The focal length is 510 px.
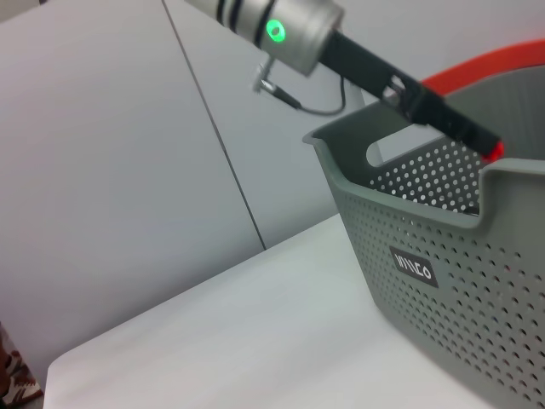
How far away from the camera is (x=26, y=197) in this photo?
782mm

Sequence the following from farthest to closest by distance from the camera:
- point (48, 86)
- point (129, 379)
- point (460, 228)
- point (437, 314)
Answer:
point (48, 86), point (129, 379), point (437, 314), point (460, 228)

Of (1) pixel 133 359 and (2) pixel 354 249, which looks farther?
(1) pixel 133 359

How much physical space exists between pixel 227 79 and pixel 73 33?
0.233 meters

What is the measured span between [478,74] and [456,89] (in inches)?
1.07

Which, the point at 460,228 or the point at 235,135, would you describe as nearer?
the point at 460,228

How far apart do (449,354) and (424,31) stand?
0.584 meters

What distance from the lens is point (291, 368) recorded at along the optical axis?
0.519 m

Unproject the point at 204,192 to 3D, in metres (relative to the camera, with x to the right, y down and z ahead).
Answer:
(-0.122, -0.023, 0.860)

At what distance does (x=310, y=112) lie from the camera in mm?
871

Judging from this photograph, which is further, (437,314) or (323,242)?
(323,242)

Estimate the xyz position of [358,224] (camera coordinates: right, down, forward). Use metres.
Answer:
(0.071, 0.017, 0.458)

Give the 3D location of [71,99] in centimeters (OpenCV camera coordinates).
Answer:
(-30.7, -15.8, 77.3)

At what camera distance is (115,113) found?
795 millimetres

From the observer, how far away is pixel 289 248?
0.815m

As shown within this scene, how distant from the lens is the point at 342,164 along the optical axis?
53.1 centimetres

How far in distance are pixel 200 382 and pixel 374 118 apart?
33.9 cm

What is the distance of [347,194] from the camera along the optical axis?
1.422 ft

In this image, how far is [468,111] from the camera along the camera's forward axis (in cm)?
55.8

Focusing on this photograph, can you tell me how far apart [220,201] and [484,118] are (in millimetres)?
454

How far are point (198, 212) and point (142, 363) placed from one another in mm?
279

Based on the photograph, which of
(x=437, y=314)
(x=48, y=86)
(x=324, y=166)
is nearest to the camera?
(x=437, y=314)

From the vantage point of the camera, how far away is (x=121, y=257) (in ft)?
2.755
